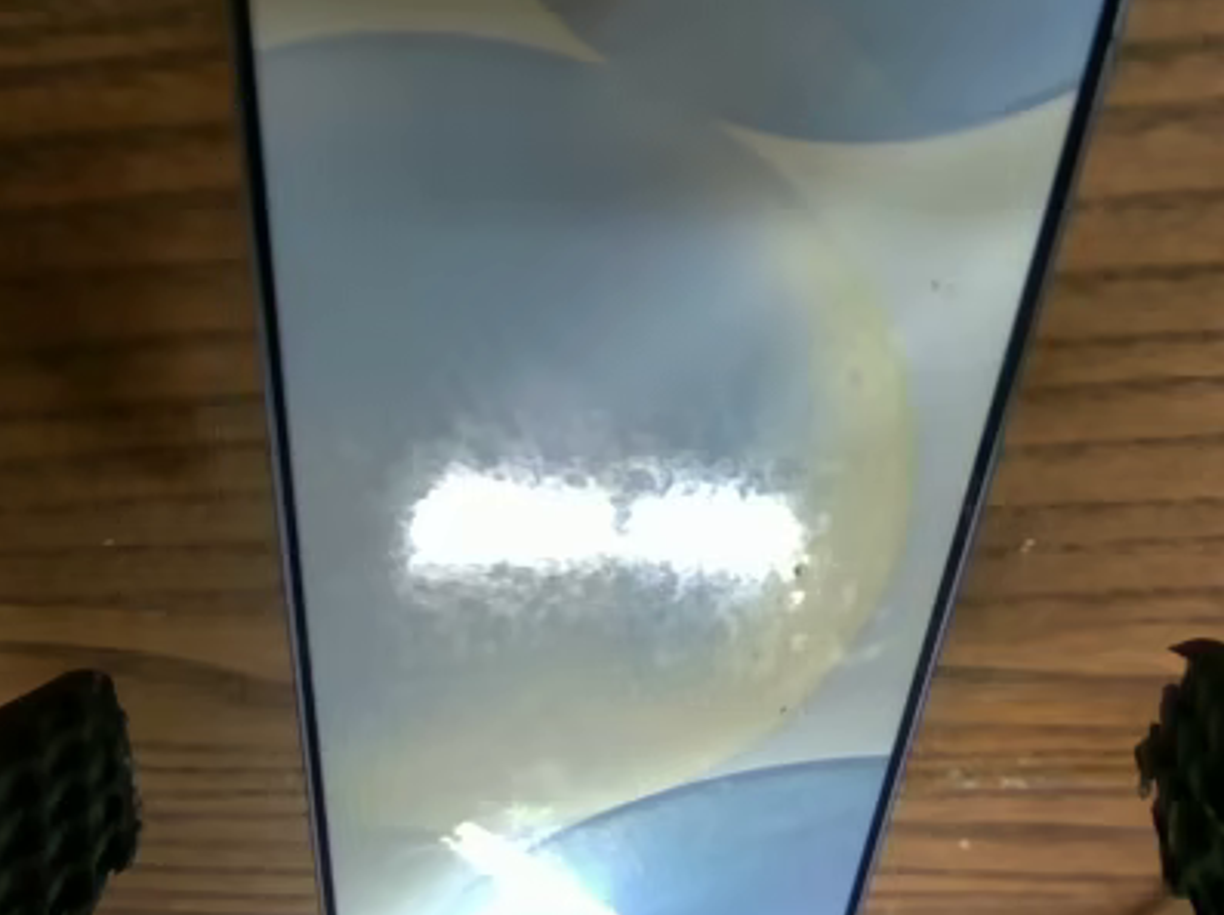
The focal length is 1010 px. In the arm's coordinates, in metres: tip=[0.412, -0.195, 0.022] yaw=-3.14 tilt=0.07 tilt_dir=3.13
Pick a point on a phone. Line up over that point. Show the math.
Phone: pixel (667, 81)
Where the gripper would land: (591, 561)
Gap right in the image ≈ 0.007 m
Gap up in the image ≈ 0.055 m
Image right, in the arm's axes = (cos(yaw), sin(yaw)) = (cos(-3.14), sin(-3.14)) = (-1.000, -0.002)
Image up, in the arm's axes = (-sin(yaw), cos(yaw)) = (0.002, -1.000)
Move = gap right · image right + gap up · image up = 0.007 · (-1.000, -0.002) + 0.055 · (0.002, -1.000) = (-0.007, -0.055) m
Target = tip + move = (0.412, -0.195) + (-0.007, -0.055) = (0.405, -0.250) m
Length of the move = √((-0.007)² + (-0.055)²) = 0.055 m
Lined up before the move (within 0.02 m)? 0.055 ≥ 0.02, so no
